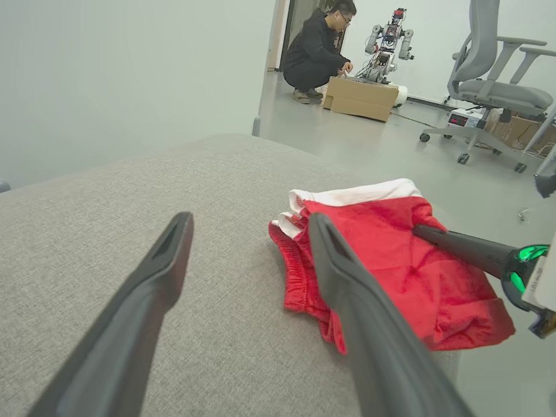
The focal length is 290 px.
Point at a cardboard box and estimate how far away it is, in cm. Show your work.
Pixel: (359, 98)
Edges: (326, 92), (392, 105)
Size in the image = sqrt((392 - 326)**2 + (105 - 92)**2) = 67 px
Real size ~ 58.4 cm
Depth = focal length * real size / size in the image = 290 * 58.4 / 67 = 252.8 cm
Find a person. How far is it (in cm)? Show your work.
Pixel: (316, 51)
Edges: (301, 28), (348, 73)
Size in the image = sqrt((348 - 301)**2 + (73 - 28)**2) = 65 px
Real size ~ 60.4 cm
Depth = focal length * real size / size in the image = 290 * 60.4 / 65 = 269.5 cm
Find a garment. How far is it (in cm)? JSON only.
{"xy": [396, 263], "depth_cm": 24.0}
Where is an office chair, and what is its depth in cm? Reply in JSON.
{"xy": [492, 89], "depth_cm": 180.2}
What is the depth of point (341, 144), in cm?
195.4
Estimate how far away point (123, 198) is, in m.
0.343
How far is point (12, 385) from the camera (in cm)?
15.9
